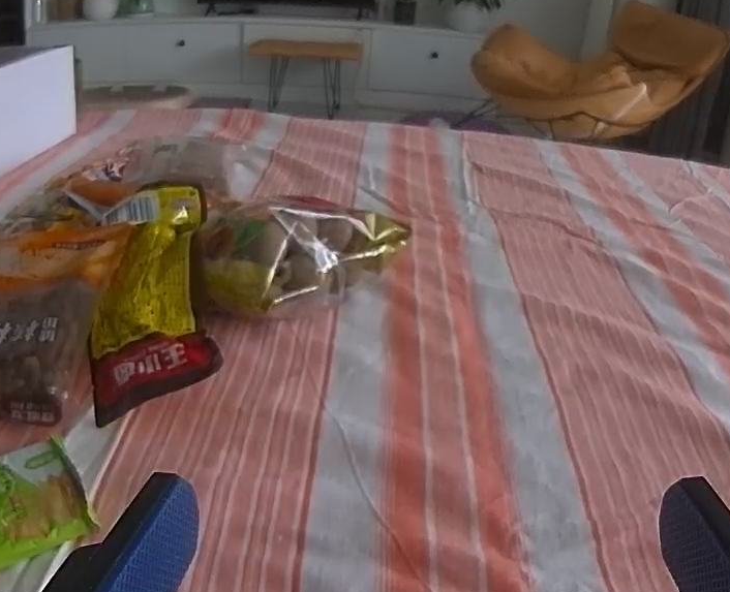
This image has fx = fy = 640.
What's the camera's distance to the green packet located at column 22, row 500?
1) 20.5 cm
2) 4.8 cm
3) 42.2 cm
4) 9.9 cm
1)

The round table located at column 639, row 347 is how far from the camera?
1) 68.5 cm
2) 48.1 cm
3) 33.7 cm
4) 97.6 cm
3)

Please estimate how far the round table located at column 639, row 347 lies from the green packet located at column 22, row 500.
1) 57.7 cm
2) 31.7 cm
2)

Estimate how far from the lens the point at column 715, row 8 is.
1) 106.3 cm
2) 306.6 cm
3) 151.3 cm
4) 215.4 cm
4)

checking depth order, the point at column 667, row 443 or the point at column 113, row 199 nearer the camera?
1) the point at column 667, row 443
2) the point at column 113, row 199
1)

